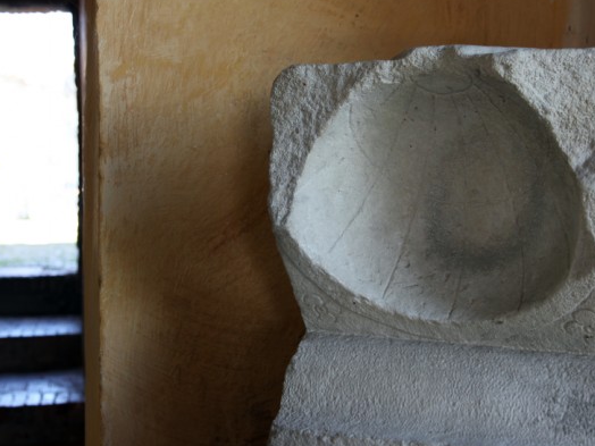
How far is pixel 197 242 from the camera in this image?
5.49ft

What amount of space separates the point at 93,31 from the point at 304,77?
58cm

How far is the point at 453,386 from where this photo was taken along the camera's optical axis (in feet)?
4.00

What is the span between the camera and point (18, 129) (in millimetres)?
7724

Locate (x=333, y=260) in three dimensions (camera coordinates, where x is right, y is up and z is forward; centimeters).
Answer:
(6, -6, 131)

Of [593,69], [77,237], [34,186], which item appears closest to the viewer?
[593,69]

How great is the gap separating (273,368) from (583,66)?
0.89 m

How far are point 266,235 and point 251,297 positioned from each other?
0.13 meters

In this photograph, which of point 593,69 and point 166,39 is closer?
point 593,69

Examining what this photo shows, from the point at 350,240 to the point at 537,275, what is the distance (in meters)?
0.29

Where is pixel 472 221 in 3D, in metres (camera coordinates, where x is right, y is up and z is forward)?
(0.28, 0.00, 1.34)

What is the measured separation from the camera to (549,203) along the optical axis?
1252 mm

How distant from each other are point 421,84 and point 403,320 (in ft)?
1.18

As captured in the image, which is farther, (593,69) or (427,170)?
(427,170)

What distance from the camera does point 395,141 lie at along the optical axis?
1342 millimetres

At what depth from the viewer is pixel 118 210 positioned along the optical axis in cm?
165

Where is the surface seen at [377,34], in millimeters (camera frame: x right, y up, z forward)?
(164, 386, 1720)

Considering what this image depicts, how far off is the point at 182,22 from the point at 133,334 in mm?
622

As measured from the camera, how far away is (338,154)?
4.35ft

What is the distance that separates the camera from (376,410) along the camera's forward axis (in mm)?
1235

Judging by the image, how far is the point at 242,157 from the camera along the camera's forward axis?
1.67 metres

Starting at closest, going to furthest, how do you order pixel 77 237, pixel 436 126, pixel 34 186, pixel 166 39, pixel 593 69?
1. pixel 593 69
2. pixel 436 126
3. pixel 166 39
4. pixel 77 237
5. pixel 34 186
